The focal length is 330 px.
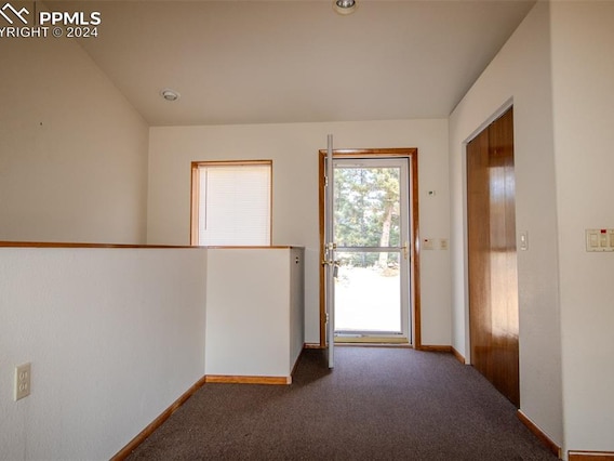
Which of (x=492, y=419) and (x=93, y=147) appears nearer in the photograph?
(x=492, y=419)

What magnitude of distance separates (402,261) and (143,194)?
284cm

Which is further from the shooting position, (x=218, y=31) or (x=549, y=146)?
(x=218, y=31)

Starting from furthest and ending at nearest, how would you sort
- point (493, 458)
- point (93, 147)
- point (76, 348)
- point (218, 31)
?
1. point (93, 147)
2. point (218, 31)
3. point (493, 458)
4. point (76, 348)

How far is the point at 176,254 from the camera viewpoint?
213 cm

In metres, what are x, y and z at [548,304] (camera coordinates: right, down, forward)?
(1.25, 0.38, 1.72)

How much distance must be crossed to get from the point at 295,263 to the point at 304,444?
4.59 ft

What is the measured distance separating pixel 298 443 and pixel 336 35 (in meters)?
2.55

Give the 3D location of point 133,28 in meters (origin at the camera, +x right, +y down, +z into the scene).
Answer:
(-1.22, -1.42, 2.37)

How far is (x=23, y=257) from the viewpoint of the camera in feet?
3.76

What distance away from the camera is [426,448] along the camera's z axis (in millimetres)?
1694

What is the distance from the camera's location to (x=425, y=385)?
8.10ft

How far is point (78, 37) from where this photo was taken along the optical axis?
2.48m

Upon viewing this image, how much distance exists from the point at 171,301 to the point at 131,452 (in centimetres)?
77

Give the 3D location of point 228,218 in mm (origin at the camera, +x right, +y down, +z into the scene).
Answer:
(-838, -132, 3595)

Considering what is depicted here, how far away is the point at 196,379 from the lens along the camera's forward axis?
7.83 ft

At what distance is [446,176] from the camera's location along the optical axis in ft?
11.0

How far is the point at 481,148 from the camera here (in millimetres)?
2644

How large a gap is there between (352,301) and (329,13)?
2.70 m

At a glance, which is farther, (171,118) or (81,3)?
(171,118)

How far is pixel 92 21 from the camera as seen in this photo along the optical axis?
2352 mm

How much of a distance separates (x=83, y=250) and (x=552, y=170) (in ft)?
7.27

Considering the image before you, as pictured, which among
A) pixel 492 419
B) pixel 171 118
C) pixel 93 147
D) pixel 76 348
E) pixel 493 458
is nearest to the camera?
pixel 76 348
